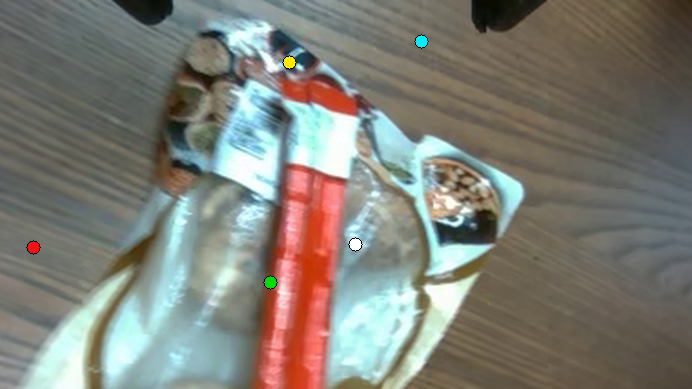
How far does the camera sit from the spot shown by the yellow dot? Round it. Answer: 23 cm
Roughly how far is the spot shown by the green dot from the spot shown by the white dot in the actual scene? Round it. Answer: 4 cm
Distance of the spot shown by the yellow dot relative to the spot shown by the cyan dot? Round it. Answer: 9 cm
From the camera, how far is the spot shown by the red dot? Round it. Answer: 20 cm
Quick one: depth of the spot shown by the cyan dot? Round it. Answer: 29 cm
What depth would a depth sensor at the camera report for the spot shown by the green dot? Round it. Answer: 20 cm
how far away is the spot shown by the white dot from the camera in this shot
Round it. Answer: 22 cm
